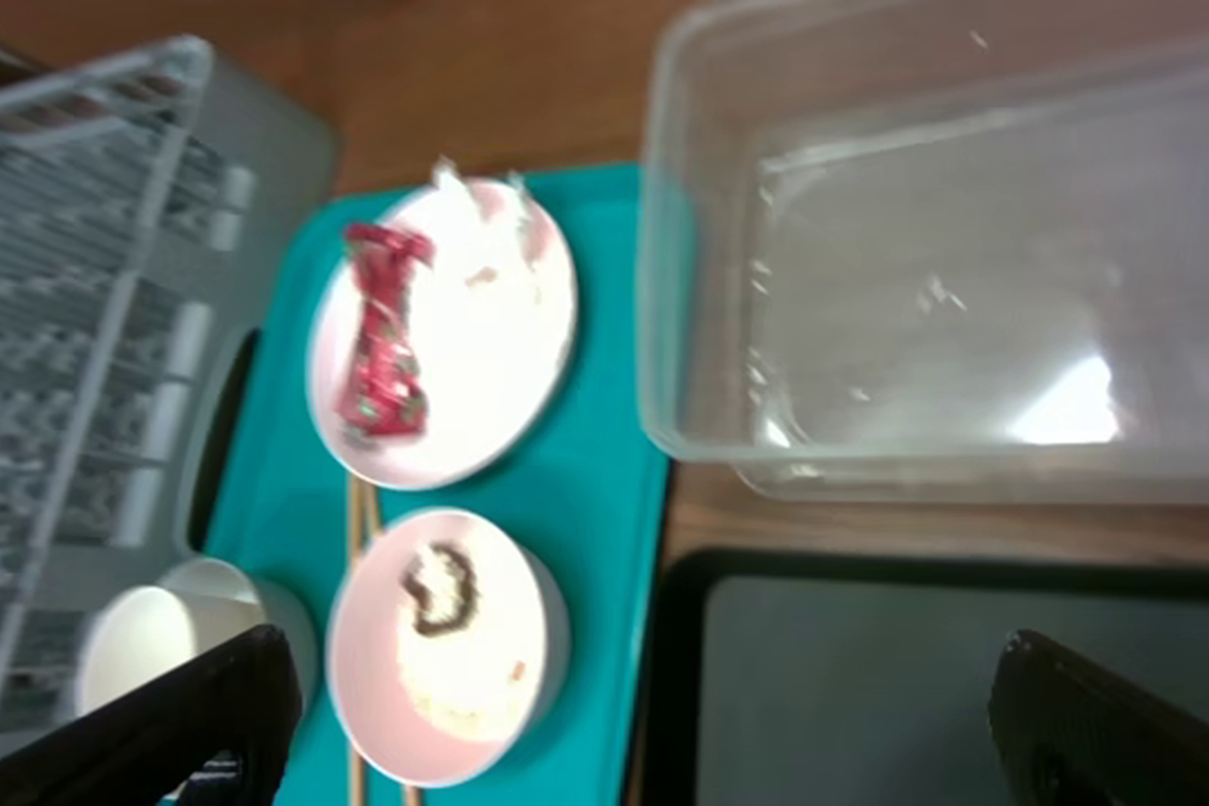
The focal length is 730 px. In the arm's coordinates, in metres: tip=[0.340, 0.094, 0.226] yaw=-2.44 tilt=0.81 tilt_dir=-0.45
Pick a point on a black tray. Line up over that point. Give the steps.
Black tray: at (822, 652)
Where the gripper would land: (862, 636)
Error right in the picture ≈ -0.016 m
Error up in the picture ≈ -0.006 m
Picture right, in the arm's axes = (cos(yaw), sin(yaw)) = (cos(-2.44), sin(-2.44)) = (-0.764, -0.645)
Picture up, in the arm's axes = (-sin(yaw), cos(yaw)) = (0.645, -0.764)
Move = error right * picture right + error up * picture up = -0.016 * (-0.764, -0.645) + (-0.006) * (0.645, -0.764) = (0.008, 0.015) m
New position = tip + move = (0.340, 0.094) + (0.008, 0.015) = (0.348, 0.109) m
Length of the move = sqrt(0.008^2 + 0.015^2) = 0.017 m
Lined up before the move (within 0.02 m)? 0.017 < 0.02, so yes
